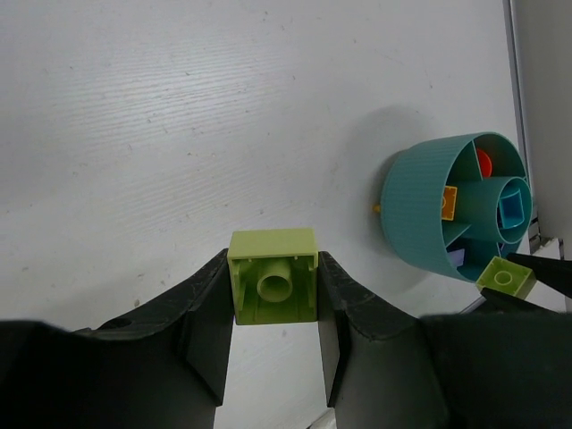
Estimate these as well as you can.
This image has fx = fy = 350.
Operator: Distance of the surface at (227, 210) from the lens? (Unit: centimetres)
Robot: approximately 30.8 centimetres
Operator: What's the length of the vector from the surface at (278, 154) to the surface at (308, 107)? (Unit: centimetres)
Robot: approximately 5.7 centimetres
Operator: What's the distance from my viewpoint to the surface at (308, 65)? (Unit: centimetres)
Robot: approximately 33.5 centimetres
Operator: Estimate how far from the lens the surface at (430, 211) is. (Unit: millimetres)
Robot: approximately 316 millimetres
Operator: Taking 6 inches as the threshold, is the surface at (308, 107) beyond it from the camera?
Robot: yes
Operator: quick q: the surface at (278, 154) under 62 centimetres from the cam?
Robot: yes
